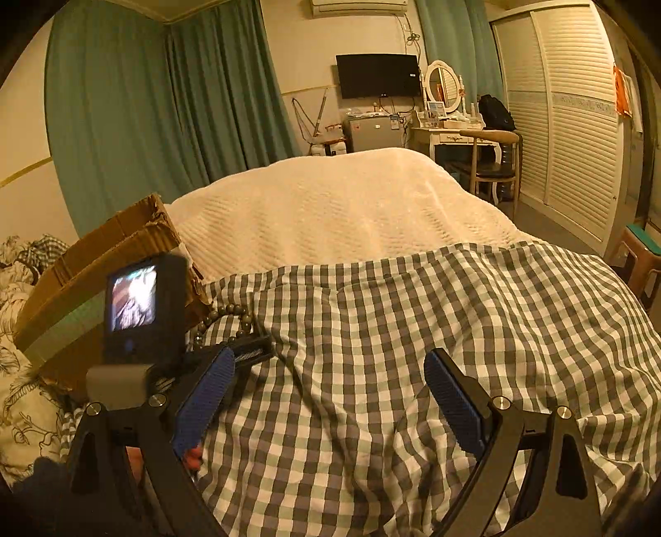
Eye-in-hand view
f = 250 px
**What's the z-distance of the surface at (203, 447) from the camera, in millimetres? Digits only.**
158

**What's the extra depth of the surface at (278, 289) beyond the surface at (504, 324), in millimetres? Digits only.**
129

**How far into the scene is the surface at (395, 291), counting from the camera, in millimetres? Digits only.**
256

